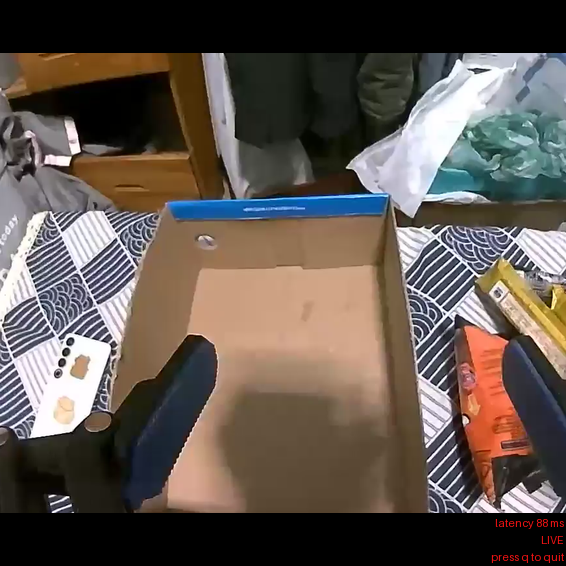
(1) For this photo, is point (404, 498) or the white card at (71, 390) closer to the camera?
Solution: point (404, 498)
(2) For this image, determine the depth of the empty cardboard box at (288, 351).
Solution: 40.9 centimeters
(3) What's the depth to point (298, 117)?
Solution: 60.4 centimeters
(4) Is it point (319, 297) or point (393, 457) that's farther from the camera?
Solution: point (319, 297)
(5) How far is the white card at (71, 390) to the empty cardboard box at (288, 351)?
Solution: 26.3 centimeters
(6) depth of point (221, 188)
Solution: 95.4 centimeters
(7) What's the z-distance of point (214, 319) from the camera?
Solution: 44.0 centimeters
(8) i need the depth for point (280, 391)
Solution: 38.6 centimeters
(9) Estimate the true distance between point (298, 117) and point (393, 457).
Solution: 51.3 centimeters
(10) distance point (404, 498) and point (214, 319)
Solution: 26.9 centimeters
